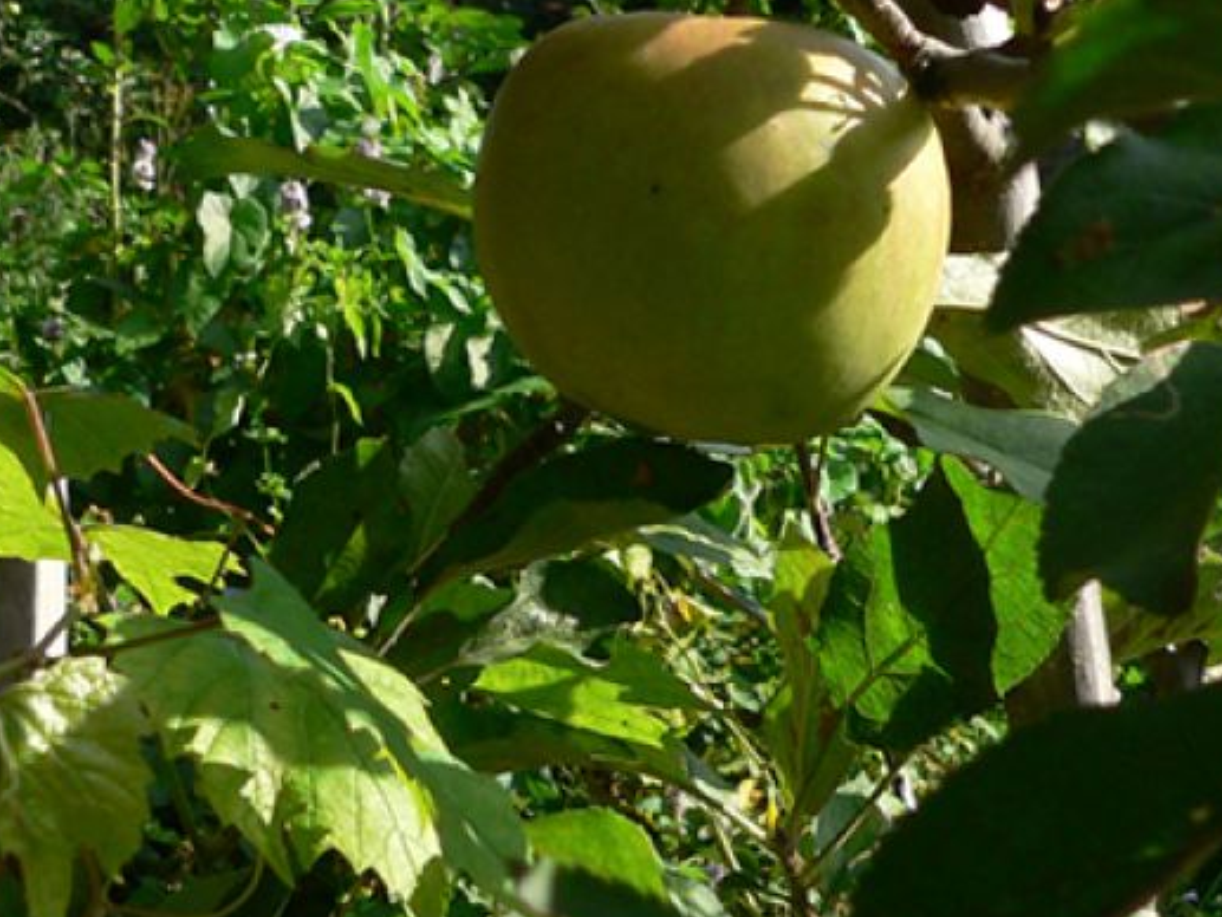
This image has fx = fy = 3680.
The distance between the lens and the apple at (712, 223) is 0.618 m.
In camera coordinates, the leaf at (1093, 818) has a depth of 0.445 m.
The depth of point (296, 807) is 0.754 m.
